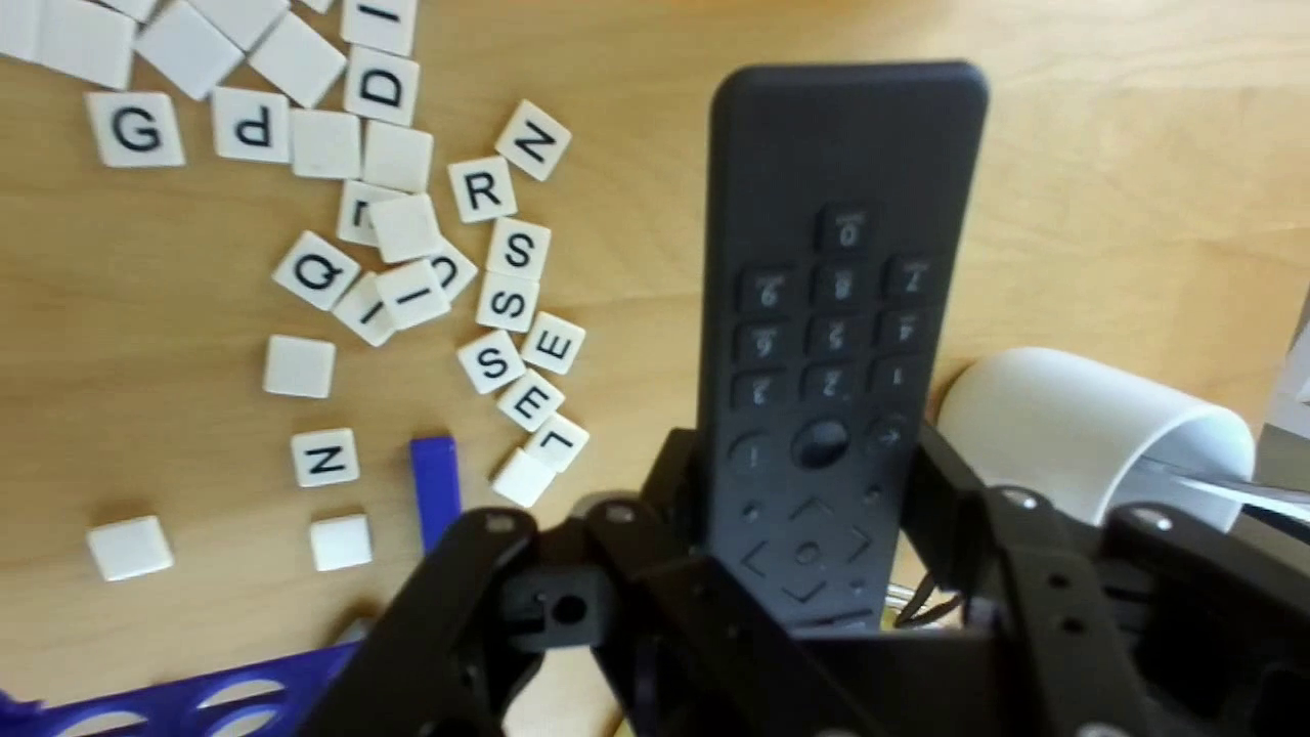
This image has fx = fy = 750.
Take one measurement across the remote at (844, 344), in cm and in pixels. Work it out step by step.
Actual span ≈ 4.4 cm
Opposite edges: (702, 339), (936, 348)
Apparent span = sqrt((936 - 702)^2 + (348 - 339)^2) = 234 px
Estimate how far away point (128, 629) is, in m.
0.266
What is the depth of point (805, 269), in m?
0.126
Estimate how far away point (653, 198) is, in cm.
27.3
